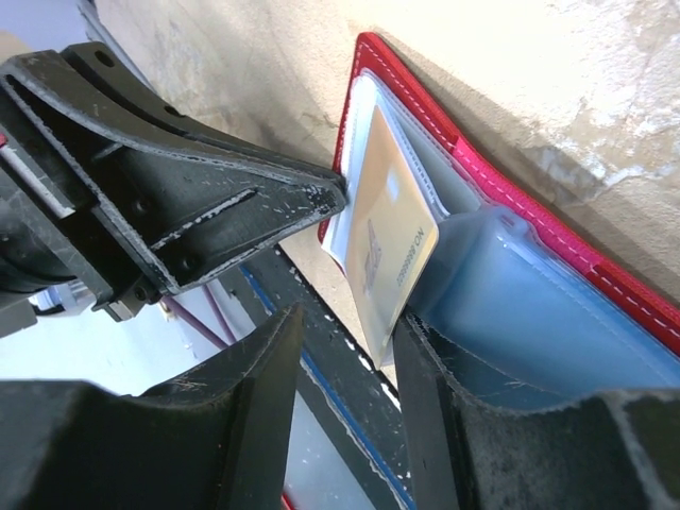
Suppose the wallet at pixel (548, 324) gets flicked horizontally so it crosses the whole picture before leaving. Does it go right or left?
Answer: left
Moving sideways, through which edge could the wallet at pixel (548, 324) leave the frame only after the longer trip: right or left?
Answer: left
